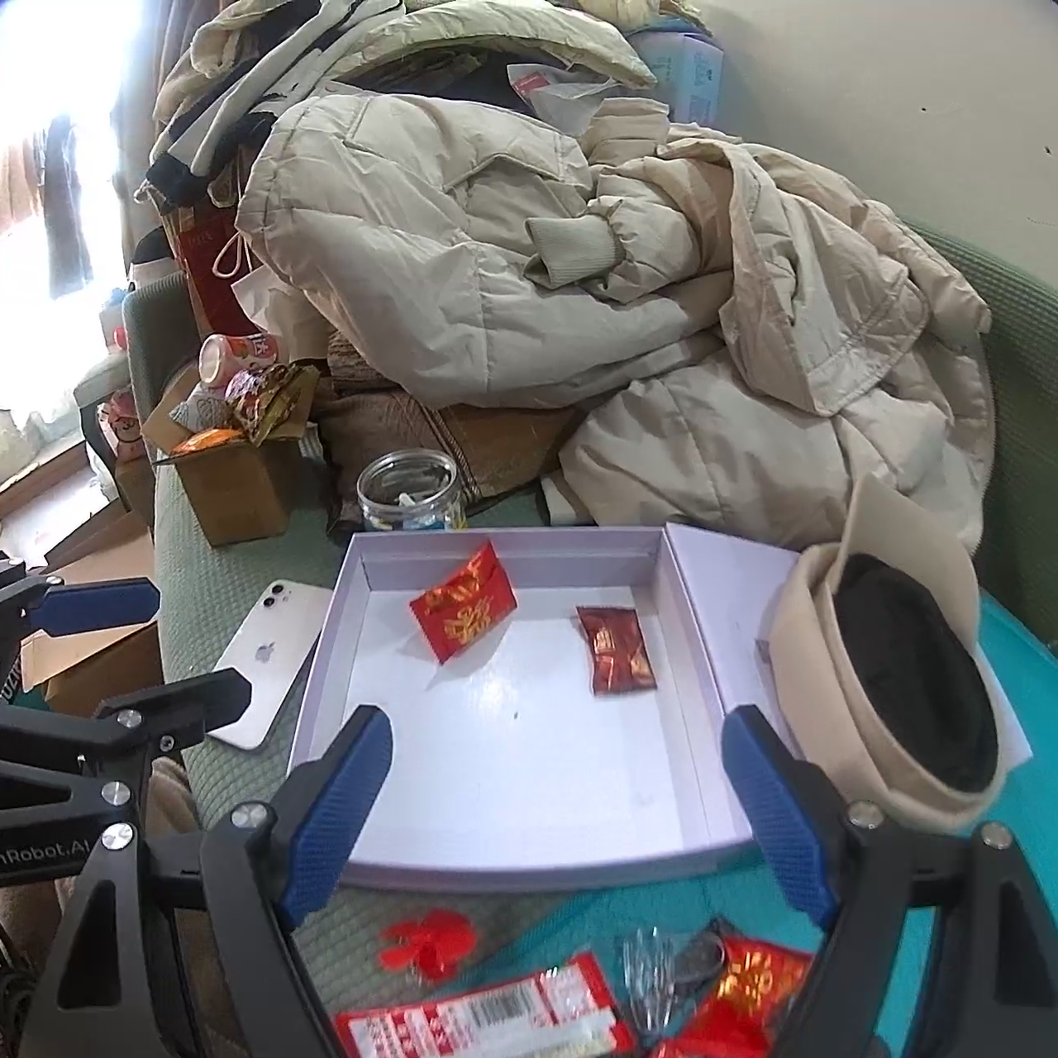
(1) Let me know whether the bright red packet at (466, 607) exceeds 3 inches in width.
1) Yes 2) No
Solution: 2
(2) Check whether the width of the dark red packet at (619, 650) is under 2.9 inches.
1) No 2) Yes
Solution: 2
(3) Tell me the distance between the camera and the beige hat.
1) 9 inches 2) 5 inches 3) 3 inches
Solution: 1
